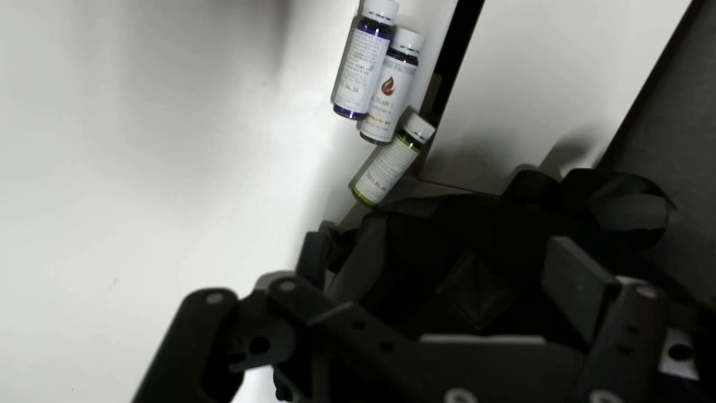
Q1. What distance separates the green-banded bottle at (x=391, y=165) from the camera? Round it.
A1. about 30 cm

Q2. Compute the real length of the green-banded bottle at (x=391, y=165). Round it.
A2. about 8 cm

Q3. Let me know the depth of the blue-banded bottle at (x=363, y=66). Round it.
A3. about 27 cm

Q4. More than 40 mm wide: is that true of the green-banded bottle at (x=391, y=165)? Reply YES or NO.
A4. NO

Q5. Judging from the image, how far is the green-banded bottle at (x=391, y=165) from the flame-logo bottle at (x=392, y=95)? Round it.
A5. about 5 cm

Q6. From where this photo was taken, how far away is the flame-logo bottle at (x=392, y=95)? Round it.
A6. about 28 cm

